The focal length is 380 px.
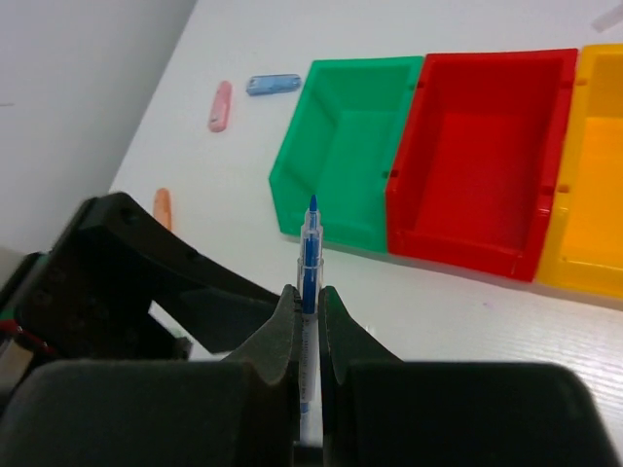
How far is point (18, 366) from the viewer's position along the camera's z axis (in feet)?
0.405

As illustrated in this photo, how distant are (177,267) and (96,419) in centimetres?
13.4

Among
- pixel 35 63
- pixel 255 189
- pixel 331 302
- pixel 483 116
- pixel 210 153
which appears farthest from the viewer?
pixel 35 63

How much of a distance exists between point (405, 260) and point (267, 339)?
0.296 m

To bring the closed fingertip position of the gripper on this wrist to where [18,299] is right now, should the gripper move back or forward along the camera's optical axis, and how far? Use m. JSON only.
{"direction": "back", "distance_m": 0.019}

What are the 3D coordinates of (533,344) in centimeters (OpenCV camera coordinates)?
(17.3, 8.7, 30.3)

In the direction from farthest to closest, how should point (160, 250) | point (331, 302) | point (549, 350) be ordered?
point (549, 350) > point (160, 250) > point (331, 302)

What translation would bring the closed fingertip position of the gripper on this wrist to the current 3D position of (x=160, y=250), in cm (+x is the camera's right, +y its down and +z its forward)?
(-6.3, -1.7, 0.9)

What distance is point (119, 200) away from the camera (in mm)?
152

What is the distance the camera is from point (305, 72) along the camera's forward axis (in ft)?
1.697

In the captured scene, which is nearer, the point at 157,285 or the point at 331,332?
the point at 331,332

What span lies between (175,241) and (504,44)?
1.355ft

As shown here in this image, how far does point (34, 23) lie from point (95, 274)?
2.083ft

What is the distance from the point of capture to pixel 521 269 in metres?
0.292

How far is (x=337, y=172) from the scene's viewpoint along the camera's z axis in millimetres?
435

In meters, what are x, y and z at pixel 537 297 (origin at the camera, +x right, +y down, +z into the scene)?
(0.182, 0.050, 0.313)

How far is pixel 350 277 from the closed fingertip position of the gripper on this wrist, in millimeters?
242

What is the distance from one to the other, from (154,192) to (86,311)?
455 millimetres

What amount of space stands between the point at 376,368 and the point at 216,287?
0.139 m

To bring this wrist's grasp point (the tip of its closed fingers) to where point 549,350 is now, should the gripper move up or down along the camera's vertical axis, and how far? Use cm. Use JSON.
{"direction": "down", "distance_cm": 6.7}

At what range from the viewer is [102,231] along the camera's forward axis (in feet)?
0.473

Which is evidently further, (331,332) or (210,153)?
(210,153)

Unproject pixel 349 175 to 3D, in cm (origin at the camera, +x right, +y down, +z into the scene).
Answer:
(3.7, -6.7, 42.7)

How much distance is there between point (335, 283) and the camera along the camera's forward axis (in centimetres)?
39.3

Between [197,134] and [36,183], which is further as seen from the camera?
[36,183]

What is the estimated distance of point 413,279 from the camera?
0.361 metres

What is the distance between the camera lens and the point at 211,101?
58.1 centimetres
